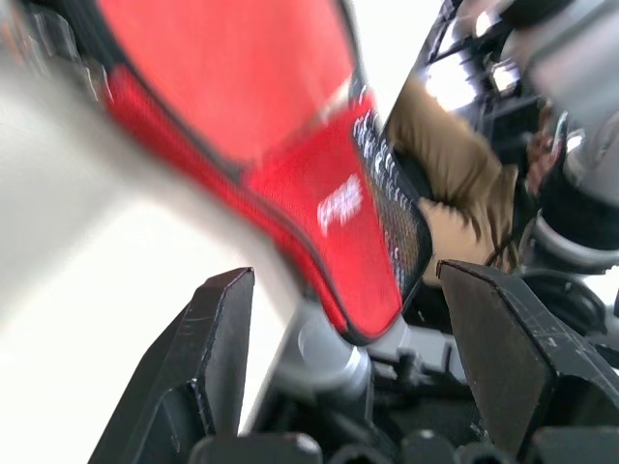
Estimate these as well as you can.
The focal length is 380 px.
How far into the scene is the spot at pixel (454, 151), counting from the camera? Maybe 1002 millimeters.
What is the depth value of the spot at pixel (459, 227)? Its depth is about 905 millimeters.
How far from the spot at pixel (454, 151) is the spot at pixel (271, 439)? Approximately 1054 millimeters.
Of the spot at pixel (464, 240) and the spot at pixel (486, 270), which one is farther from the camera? the spot at pixel (464, 240)
